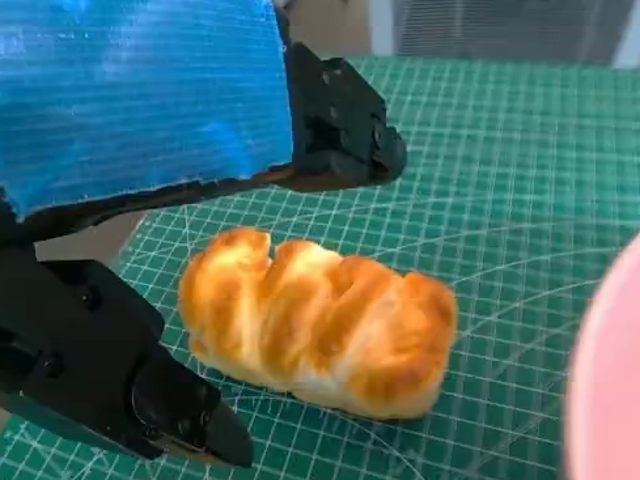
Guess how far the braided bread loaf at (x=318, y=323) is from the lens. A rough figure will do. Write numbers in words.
eighteen centimetres
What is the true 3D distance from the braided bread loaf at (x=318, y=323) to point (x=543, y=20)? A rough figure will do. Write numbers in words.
one hundred eight centimetres
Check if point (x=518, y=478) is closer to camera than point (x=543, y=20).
yes
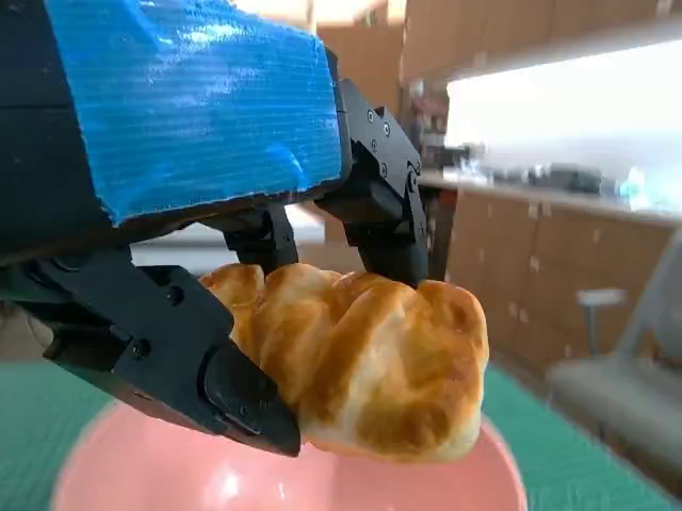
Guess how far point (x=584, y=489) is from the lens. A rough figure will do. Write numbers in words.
thirty-one centimetres
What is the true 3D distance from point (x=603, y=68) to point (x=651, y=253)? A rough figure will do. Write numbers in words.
one hundred five centimetres
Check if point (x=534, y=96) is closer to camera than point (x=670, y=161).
no
